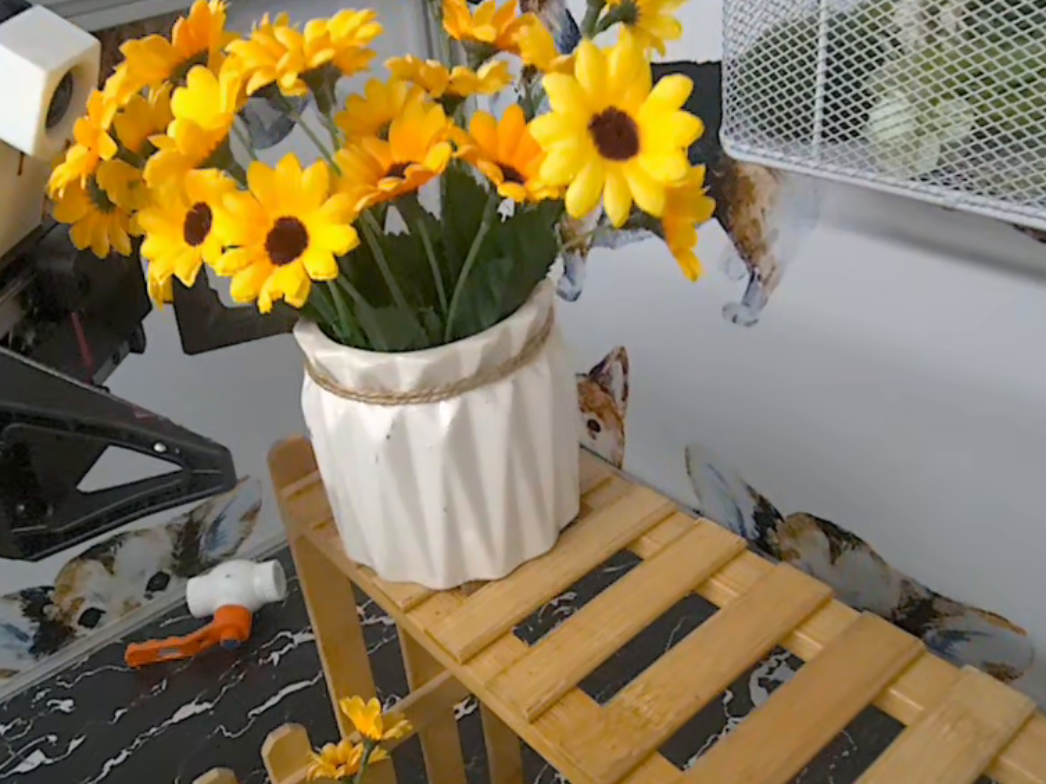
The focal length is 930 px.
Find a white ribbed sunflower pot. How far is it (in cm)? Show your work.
Pixel: (440, 429)
Opposite edges: (319, 465), (575, 422)
Span in pixels = √((575 - 319)² + (465 - 422)²) = 260 px
Real span ≈ 8.4 cm
Distance from the camera = focal length × real span / span in pixels = 930 × 8.4 / 260 = 30.0 cm
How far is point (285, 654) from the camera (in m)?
0.70
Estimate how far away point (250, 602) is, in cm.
71.0
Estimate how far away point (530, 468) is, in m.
0.30
